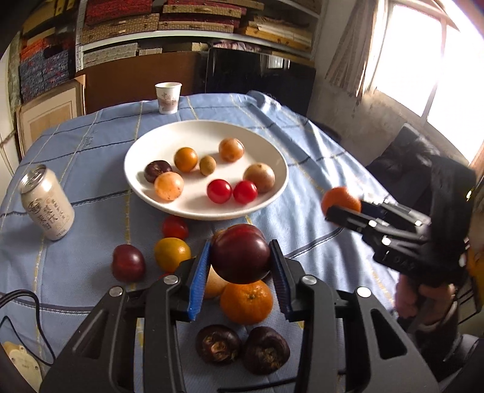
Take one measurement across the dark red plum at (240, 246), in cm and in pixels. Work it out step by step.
True span ≈ 3.7 cm
Edge pixels: (240, 223), (240, 284)
Span in pixels = 284 - 223 = 61 px
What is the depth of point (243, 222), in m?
0.24
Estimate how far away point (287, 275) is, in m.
0.08
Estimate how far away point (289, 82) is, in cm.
127.4
